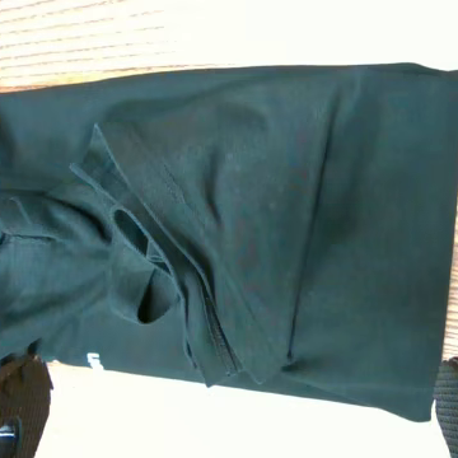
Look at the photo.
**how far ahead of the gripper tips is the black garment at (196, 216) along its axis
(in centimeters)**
14.2 centimeters

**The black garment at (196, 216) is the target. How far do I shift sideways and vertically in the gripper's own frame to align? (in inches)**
left by 1.0 inches and down by 0.8 inches

